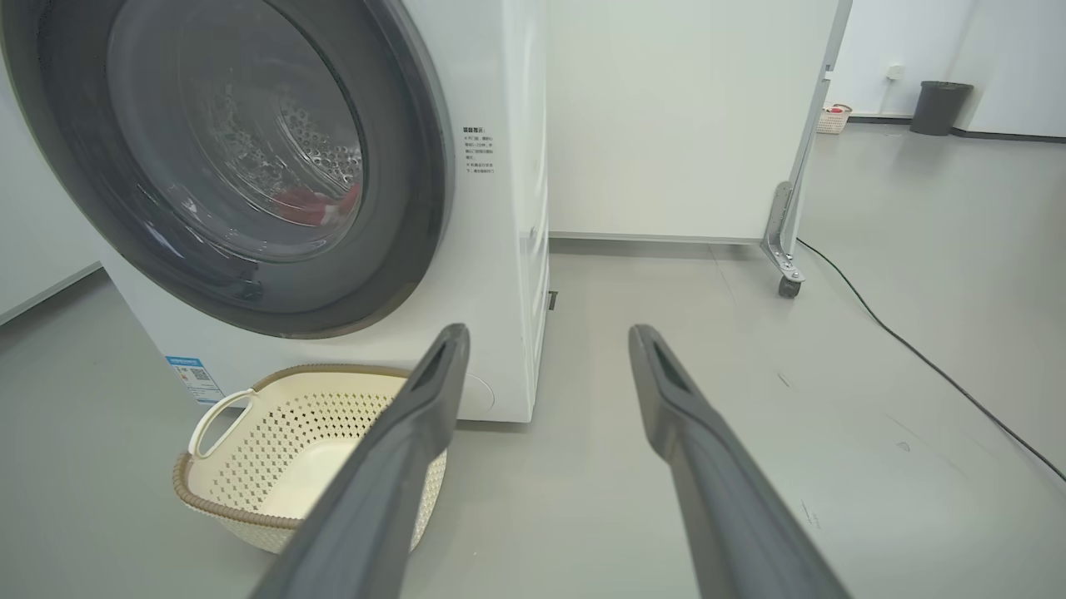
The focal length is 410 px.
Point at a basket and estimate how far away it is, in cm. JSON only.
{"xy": [253, 481], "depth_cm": 51.7}
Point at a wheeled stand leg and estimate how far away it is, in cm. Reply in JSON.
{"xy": [794, 277], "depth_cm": 90.1}
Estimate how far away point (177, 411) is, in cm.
67.7
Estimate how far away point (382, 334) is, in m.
0.53
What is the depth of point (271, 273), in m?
0.48
